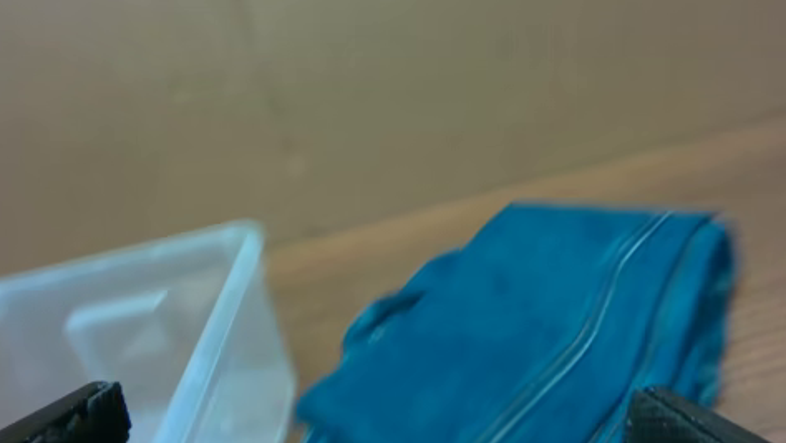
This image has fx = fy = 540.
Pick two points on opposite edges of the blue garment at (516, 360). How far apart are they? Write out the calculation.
Real size ~ 23.4 cm
Edges: (344, 360), (718, 360)
Size in pixels = 718 - 344 = 374 px
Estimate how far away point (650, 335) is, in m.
0.31
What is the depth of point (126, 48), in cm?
57.2
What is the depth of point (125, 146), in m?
0.62
